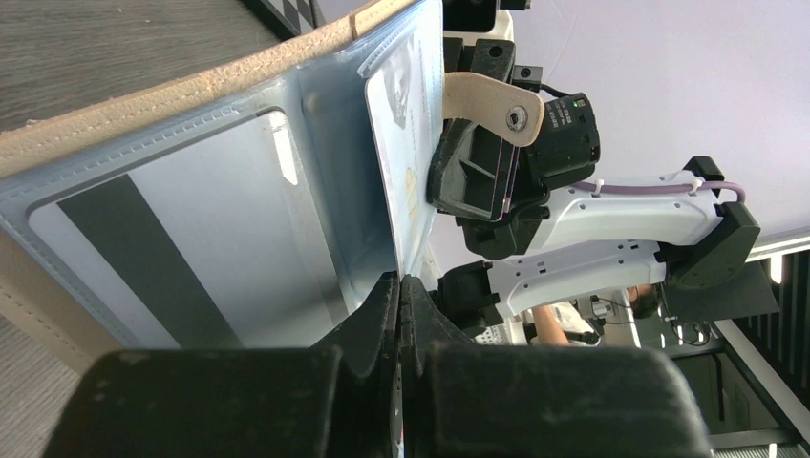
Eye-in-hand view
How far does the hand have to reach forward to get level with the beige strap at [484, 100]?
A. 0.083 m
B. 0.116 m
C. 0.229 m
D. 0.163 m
A.
